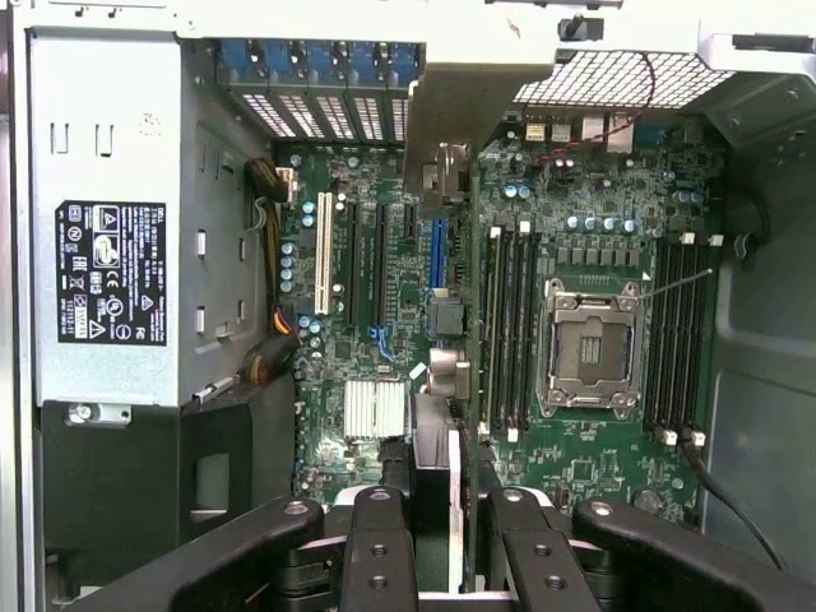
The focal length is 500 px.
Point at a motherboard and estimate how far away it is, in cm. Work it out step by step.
Position in the image: (593, 311)
Edge pixels: (281, 302), (712, 322)
Apparent span = sqrt((712 - 281)**2 + (322 - 302)**2) = 431 px
Actual span ~ 31.7 cm
Distance = focal length * actual span / apparent span = 500 * 31.7 / 431 = 36.8 cm
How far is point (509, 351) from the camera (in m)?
0.369
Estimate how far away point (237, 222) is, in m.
0.302
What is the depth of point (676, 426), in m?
0.367
